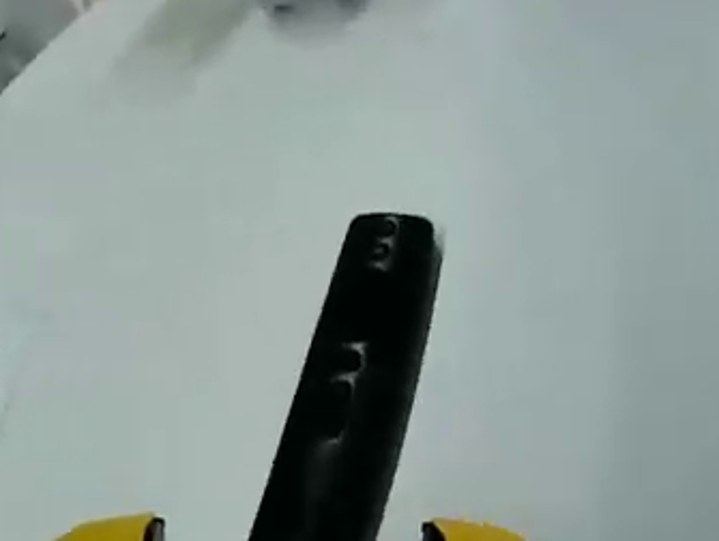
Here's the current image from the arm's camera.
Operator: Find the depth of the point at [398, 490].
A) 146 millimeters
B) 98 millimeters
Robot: A) 146 millimeters
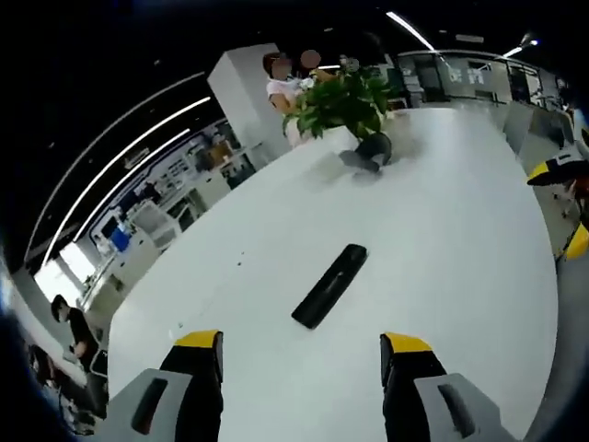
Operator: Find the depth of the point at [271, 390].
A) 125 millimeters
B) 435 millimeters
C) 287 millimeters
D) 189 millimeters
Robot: D) 189 millimeters
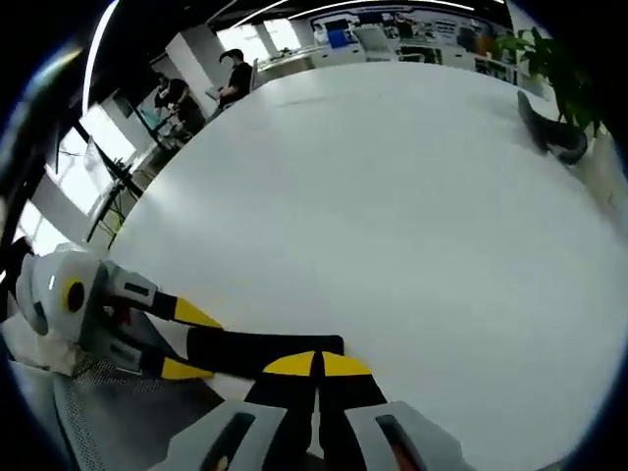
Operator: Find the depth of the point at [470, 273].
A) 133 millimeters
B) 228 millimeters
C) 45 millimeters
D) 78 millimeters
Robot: A) 133 millimeters
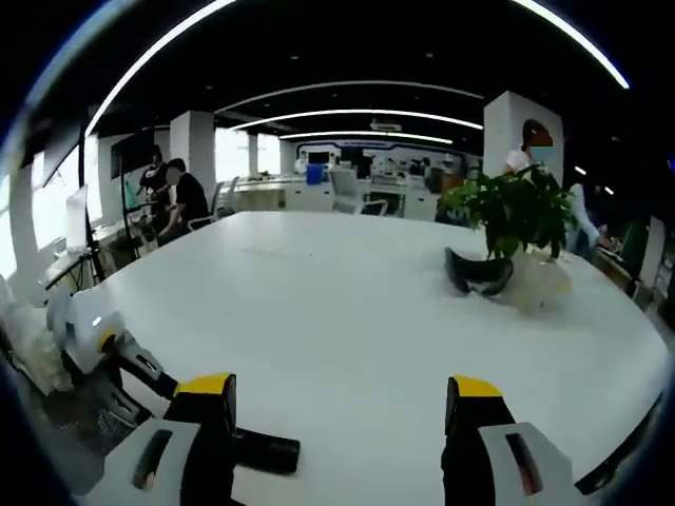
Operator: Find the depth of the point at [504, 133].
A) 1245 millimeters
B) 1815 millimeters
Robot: B) 1815 millimeters
